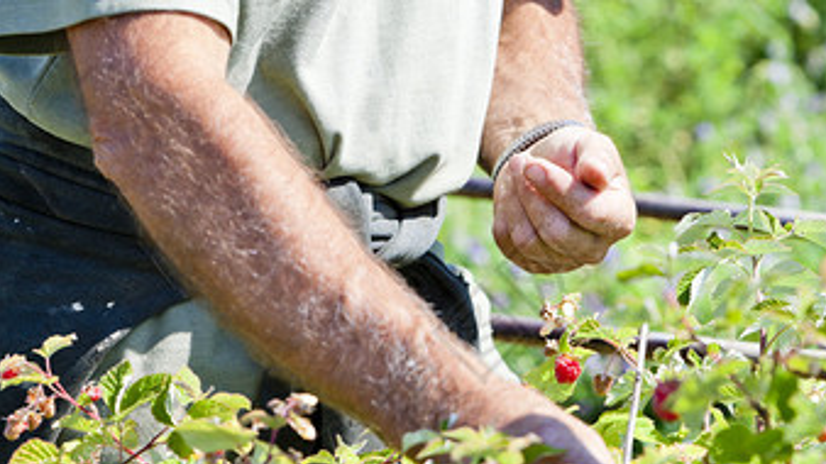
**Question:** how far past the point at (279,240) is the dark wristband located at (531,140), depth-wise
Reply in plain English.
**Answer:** That's about 43 centimetres.

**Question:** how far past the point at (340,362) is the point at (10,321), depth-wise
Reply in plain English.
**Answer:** That's about 30 centimetres.

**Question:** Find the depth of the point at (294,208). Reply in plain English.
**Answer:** 138 centimetres from the camera.

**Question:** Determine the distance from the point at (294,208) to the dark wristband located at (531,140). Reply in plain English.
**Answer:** My estimate is 45 centimetres.

